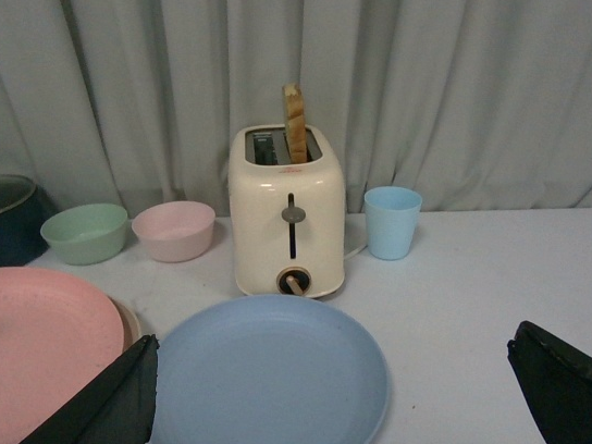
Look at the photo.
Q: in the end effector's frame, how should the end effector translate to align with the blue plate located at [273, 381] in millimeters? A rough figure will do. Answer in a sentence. Move 17 millimetres to the left and 256 millimetres down to align with the blue plate.
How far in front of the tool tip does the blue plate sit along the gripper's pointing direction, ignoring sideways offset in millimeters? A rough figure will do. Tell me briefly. About 216 millimetres, forward only.
